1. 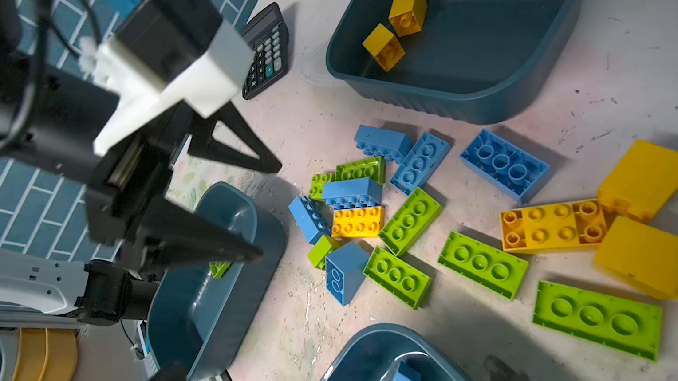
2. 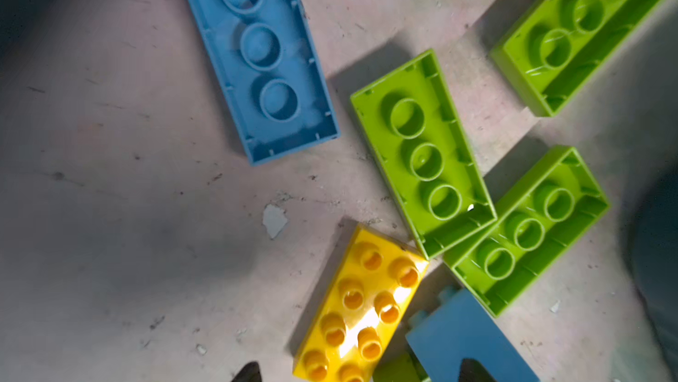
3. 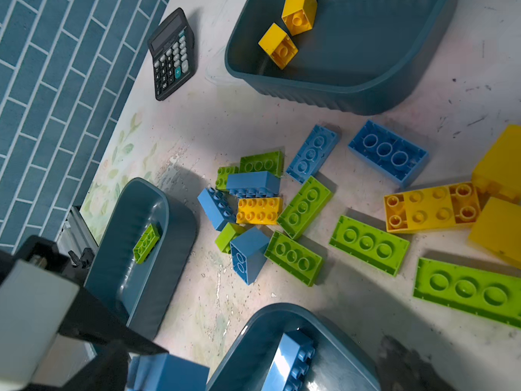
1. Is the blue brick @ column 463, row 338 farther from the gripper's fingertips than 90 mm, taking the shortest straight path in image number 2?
Nope.
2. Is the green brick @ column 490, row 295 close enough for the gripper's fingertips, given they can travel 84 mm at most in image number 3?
Nope.
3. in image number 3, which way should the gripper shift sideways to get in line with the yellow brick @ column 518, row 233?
Right.
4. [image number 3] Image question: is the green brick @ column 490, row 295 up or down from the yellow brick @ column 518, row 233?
Down.
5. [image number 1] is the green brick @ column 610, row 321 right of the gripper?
Yep.
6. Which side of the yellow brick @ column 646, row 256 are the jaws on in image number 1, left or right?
Left.
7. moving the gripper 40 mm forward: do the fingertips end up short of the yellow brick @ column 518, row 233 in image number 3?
Yep.
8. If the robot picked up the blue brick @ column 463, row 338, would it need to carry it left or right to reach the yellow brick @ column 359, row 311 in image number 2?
Left.
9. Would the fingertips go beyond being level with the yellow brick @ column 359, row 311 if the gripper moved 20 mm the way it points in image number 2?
Nope.
